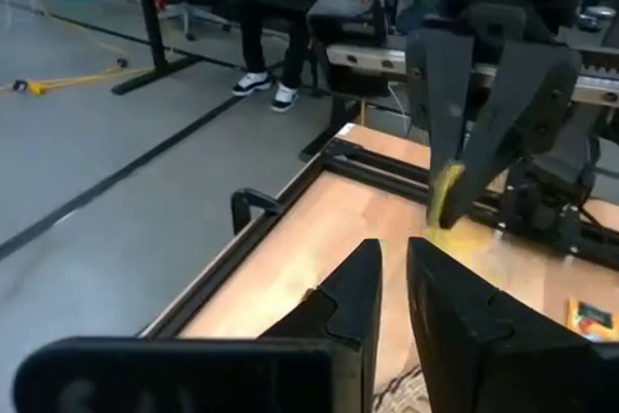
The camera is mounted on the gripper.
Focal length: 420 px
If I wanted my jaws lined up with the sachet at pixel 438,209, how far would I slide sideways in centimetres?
That's 2.4cm to the right.
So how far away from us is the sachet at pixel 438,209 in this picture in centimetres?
16.2cm.
